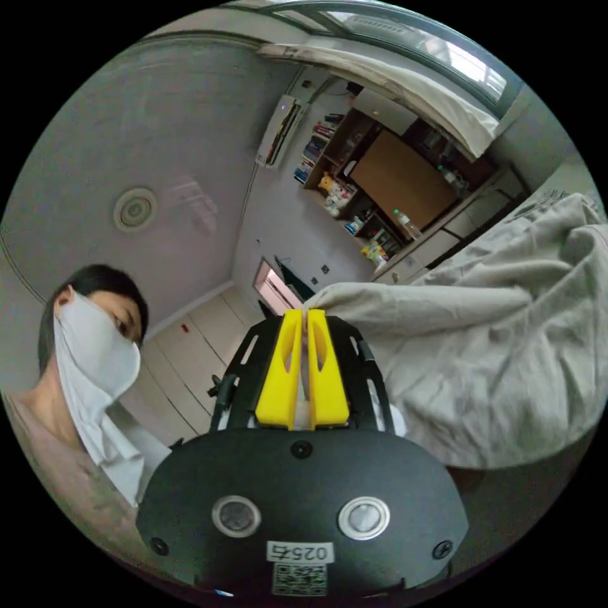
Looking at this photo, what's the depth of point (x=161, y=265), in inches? About 94.6 inches.
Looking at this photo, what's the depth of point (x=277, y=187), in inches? About 88.3 inches.
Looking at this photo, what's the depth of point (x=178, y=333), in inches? About 140.6 inches.
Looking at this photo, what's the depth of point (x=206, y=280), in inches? About 148.3 inches.
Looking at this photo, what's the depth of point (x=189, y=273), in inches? About 123.9 inches.
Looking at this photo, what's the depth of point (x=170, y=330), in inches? About 138.1 inches.
